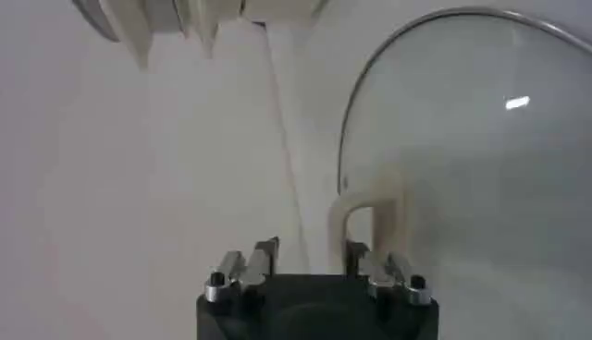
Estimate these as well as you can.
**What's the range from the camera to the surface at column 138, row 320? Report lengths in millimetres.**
Roughly 533 mm

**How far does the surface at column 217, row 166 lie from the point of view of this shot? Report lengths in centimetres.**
Roughly 58 cm

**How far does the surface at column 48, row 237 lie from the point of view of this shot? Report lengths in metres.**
Roughly 0.51 m

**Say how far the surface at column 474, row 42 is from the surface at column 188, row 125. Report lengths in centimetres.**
Roughly 51 cm

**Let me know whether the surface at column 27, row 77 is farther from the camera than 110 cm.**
No

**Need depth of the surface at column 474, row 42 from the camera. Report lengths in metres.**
Roughly 0.16 m

